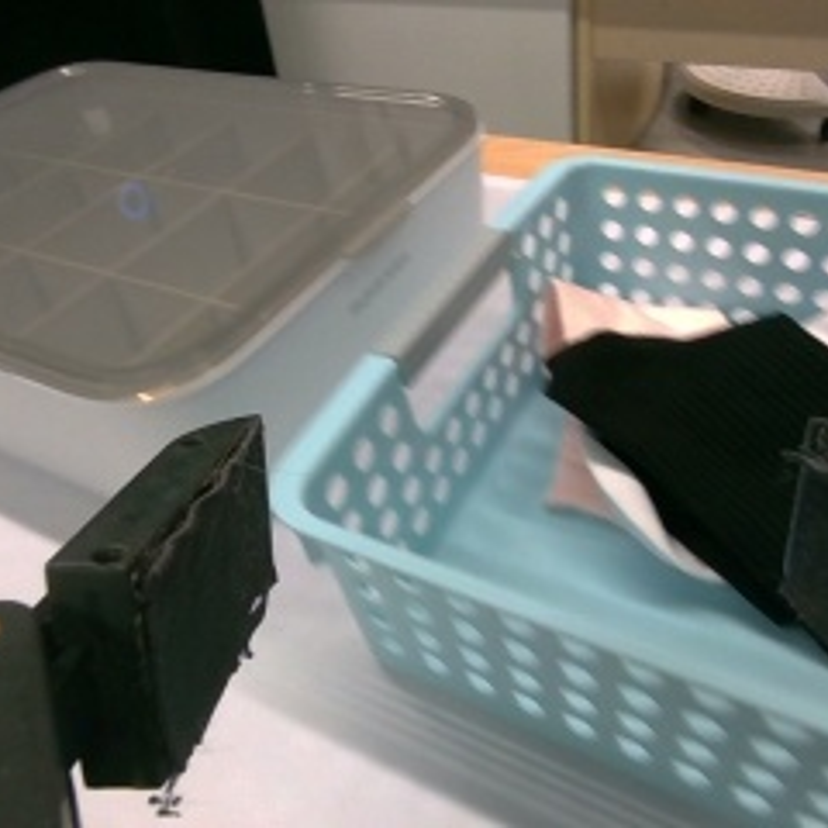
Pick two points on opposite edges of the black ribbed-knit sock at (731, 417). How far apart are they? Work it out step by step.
Actual span ≈ 7.6 cm
Edge pixels: (656, 507), (802, 333)
Span in the image = √((802 - 656)² + (507 - 333)²) = 227 px
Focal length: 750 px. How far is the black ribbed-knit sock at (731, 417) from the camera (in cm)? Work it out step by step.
Distance from the camera = focal length · actual span / span in the image = 750 · 7.6 / 227 = 25.1 cm
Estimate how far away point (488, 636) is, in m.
0.185
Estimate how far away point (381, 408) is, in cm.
22.4
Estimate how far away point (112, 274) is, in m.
0.336
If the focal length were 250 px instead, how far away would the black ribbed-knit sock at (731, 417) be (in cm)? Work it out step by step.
Distance from the camera = focal length · actual span / span in the image = 250 · 7.6 / 227 = 8.4 cm
